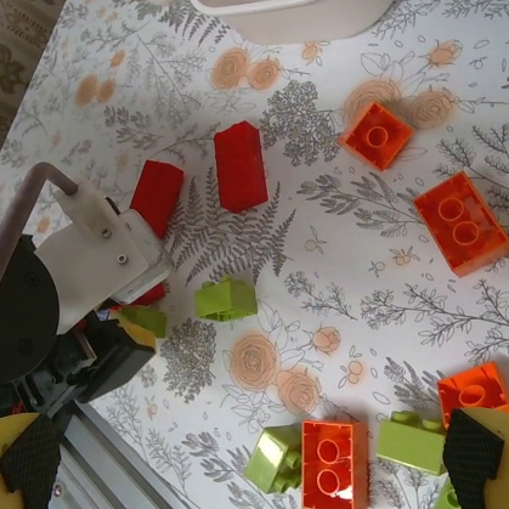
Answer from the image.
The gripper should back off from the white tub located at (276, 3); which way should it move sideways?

left

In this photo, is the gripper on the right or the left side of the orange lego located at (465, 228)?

left

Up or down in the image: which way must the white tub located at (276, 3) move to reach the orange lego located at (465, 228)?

down

